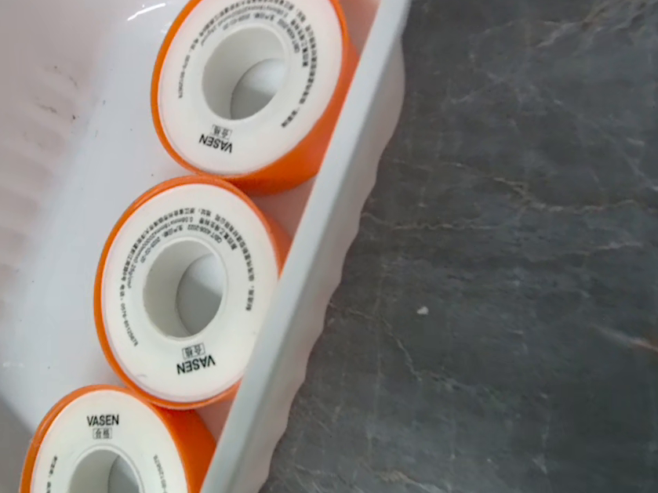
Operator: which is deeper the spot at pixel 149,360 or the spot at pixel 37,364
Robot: The spot at pixel 37,364
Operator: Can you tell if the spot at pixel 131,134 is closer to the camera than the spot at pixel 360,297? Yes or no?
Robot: No
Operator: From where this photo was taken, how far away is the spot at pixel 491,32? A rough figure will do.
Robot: 7 in
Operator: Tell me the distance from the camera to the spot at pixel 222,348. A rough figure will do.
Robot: 6 in
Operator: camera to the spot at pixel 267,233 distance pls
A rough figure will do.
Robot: 6 in
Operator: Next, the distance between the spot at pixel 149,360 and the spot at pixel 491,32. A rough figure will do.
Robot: 6 in
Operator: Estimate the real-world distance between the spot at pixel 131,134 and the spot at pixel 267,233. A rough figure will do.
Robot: 4 in
